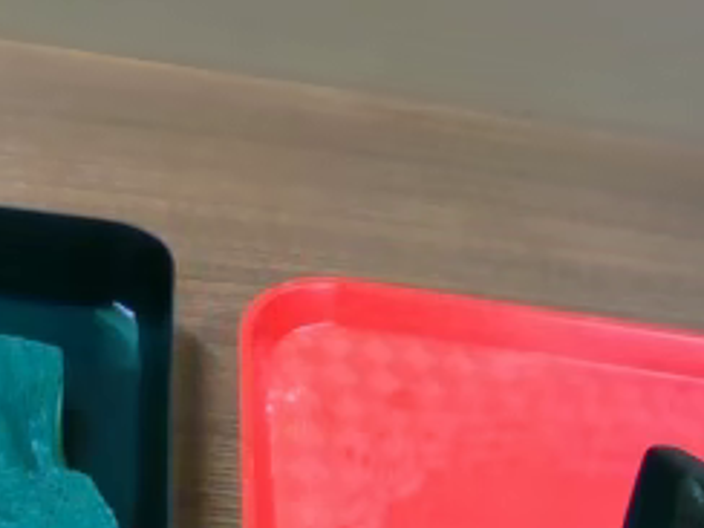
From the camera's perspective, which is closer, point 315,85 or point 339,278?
point 339,278

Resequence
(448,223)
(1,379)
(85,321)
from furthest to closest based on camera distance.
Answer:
1. (448,223)
2. (85,321)
3. (1,379)

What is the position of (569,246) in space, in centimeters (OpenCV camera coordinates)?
(11.0, -1.1, 52.3)

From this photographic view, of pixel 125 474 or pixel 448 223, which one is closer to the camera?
pixel 125 474

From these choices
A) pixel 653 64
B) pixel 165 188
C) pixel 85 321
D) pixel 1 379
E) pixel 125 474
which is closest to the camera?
pixel 1 379

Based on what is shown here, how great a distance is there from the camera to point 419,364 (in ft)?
1.324

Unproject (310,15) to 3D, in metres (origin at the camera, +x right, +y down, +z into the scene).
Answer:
(-0.027, -0.160, 0.600)

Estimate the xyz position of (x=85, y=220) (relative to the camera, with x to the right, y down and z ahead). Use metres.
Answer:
(-0.104, -0.016, 0.355)

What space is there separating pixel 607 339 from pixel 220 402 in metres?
0.177

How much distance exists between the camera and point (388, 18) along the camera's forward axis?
610mm

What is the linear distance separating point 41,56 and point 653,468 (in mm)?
535

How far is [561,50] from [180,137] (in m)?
0.271

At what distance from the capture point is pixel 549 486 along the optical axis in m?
0.366

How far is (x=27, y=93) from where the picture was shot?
20.49 inches

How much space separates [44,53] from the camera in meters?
0.569

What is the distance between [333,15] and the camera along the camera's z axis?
603 mm

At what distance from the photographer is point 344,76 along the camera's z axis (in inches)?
24.82

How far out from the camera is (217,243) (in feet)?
1.463

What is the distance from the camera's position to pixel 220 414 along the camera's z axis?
1.160ft

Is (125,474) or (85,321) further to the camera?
(85,321)

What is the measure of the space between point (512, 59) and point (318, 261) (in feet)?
0.852

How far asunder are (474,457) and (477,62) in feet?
1.118

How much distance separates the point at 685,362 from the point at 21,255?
0.945 ft
